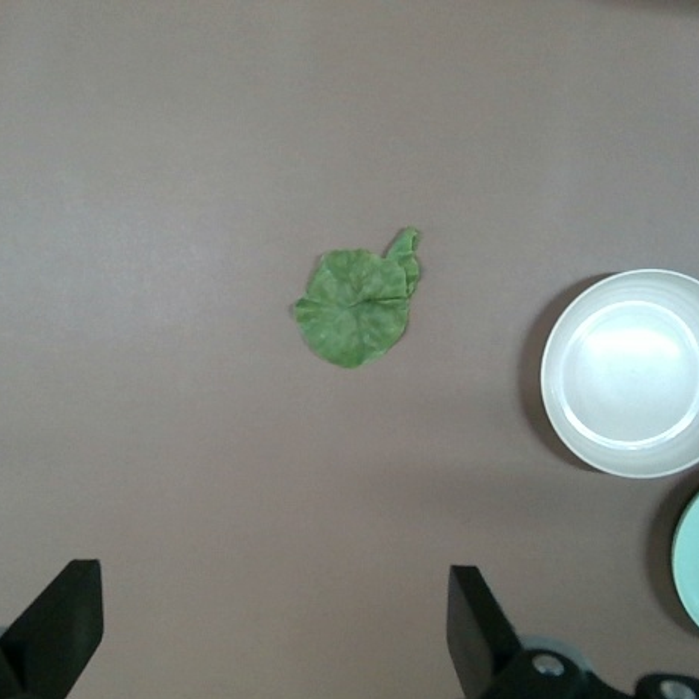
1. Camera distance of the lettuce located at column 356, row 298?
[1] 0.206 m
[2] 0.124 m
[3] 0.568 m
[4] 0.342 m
3
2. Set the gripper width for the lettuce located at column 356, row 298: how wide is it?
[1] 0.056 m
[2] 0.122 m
2
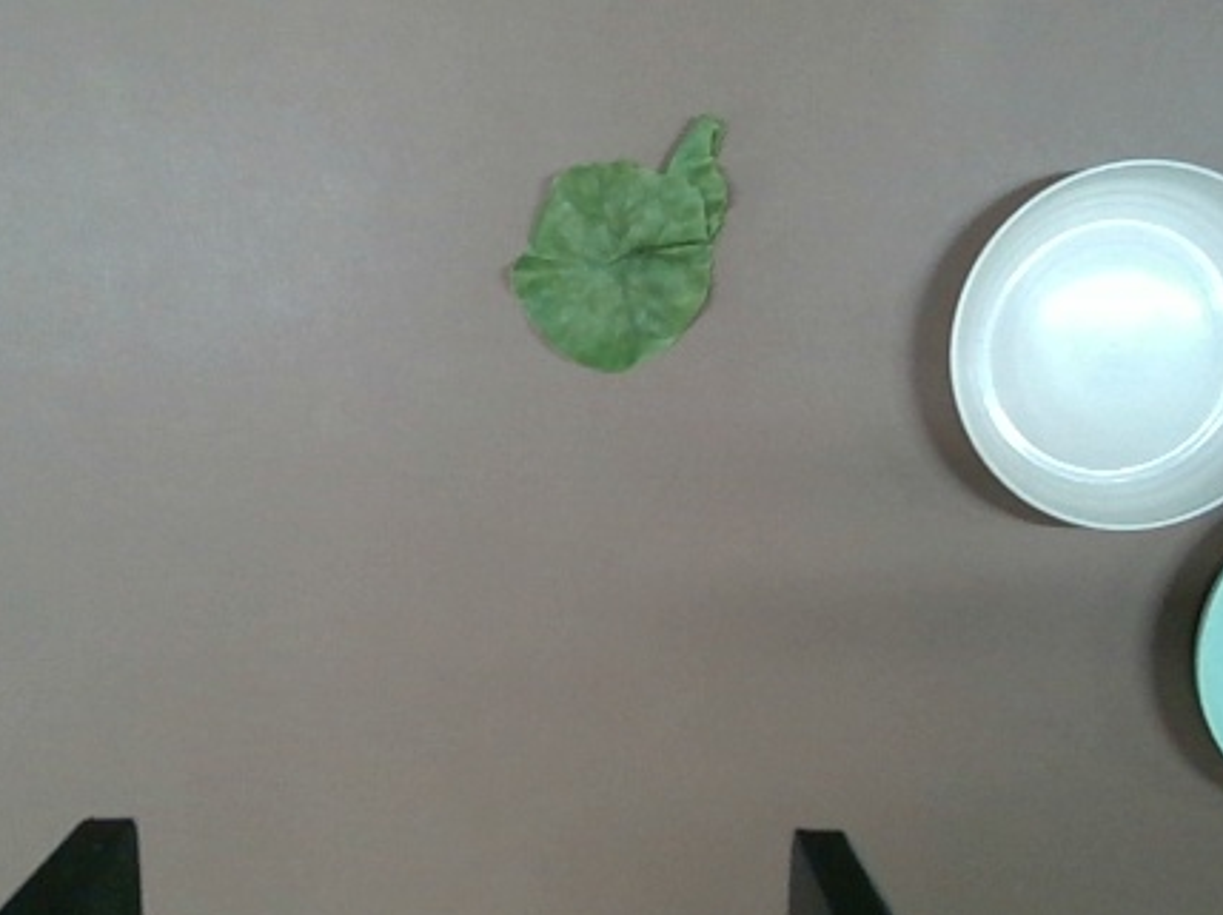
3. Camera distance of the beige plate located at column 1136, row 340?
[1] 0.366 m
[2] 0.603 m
2
